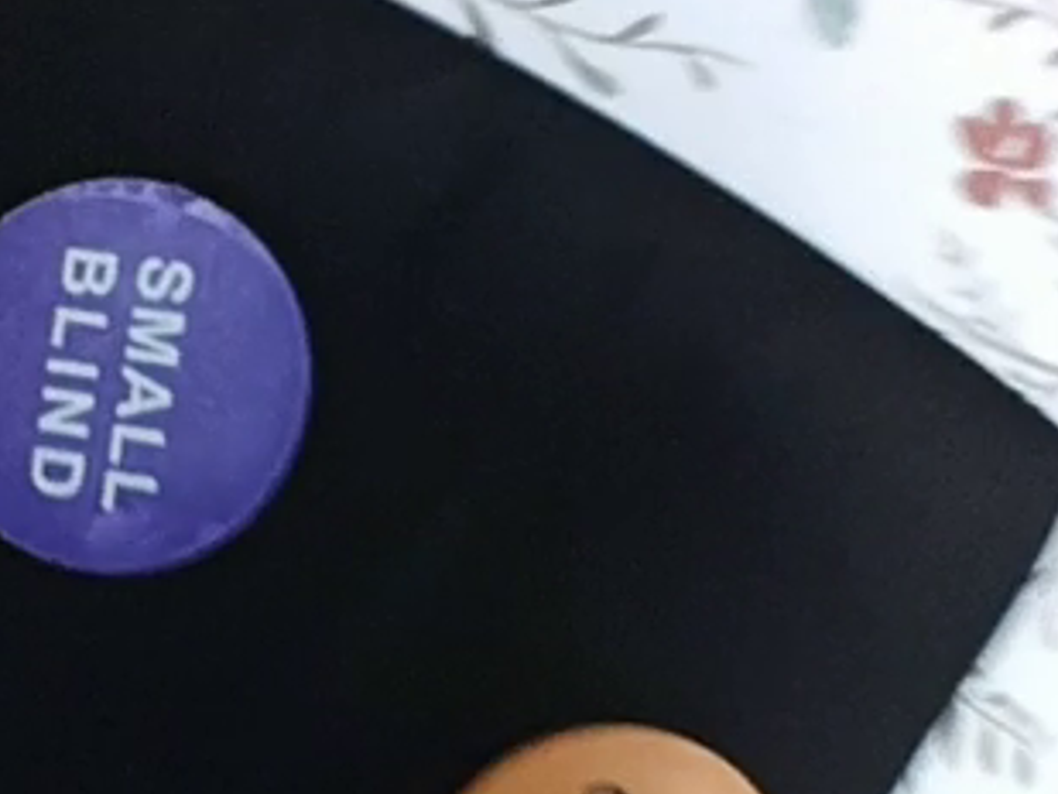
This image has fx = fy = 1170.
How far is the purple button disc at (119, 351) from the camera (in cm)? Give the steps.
True size: about 4.7 cm
Endpoints: (119, 179), (119, 573)
Size in pixels = 573 - 179 = 394 px
Distance = focal length * true size / size in pixels = 1170 * 4.7 / 394 = 14.0 cm
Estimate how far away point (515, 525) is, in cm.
14.0
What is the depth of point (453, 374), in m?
0.14
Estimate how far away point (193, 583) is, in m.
0.14
